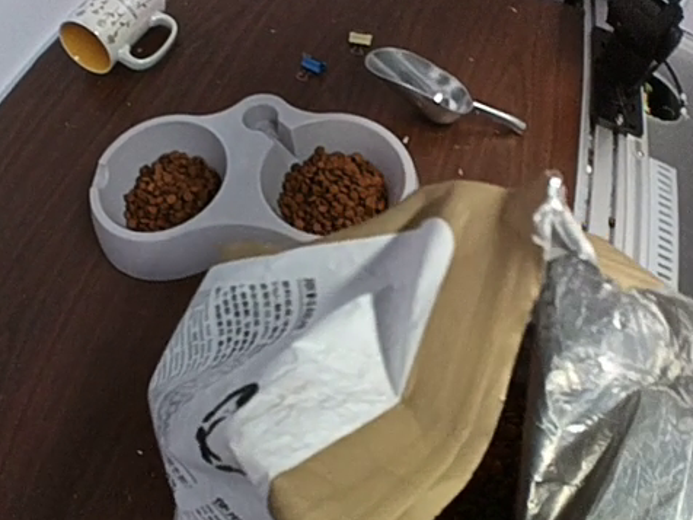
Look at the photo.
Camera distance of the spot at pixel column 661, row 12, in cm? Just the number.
40.4
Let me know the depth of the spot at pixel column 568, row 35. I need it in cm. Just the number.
58.5
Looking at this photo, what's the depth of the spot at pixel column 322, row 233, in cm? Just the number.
41.8
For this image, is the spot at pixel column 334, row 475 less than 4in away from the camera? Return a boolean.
True
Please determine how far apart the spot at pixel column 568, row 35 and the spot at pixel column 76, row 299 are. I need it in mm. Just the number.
680
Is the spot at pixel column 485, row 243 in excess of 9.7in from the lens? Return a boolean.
False
